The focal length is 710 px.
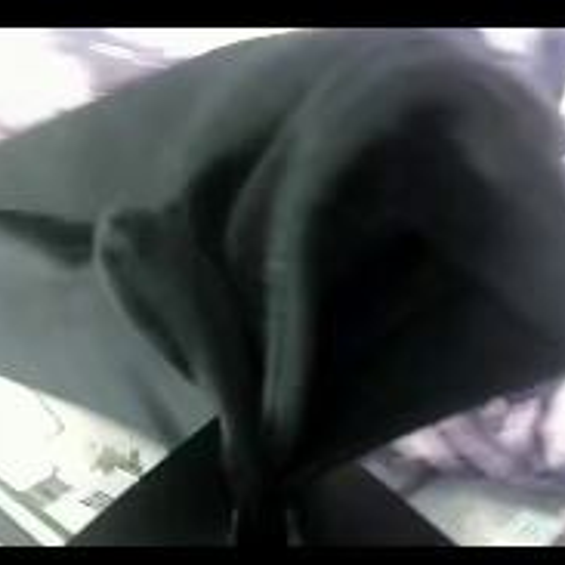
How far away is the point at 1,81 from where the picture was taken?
13.96 inches

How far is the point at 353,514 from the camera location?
0.350 feet

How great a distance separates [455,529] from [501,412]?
0.062 meters

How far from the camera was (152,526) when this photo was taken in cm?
10.0

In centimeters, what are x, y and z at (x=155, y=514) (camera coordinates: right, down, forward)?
(-1.9, 3.5, 10.4)

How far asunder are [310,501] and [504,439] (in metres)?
0.125

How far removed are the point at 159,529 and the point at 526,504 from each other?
159 millimetres

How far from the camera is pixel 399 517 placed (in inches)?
4.18

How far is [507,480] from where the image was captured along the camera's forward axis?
225 mm

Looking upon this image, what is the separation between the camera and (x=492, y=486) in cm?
23.1

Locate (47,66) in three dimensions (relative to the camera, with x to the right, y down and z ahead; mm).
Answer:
(-103, -95, 314)

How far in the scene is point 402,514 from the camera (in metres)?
0.108

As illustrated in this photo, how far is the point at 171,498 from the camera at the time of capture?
0.109 m

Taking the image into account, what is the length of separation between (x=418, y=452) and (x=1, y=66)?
268 millimetres

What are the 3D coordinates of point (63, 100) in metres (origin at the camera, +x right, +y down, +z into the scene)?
(-0.098, -0.081, 0.316)

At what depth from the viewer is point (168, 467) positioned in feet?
0.402
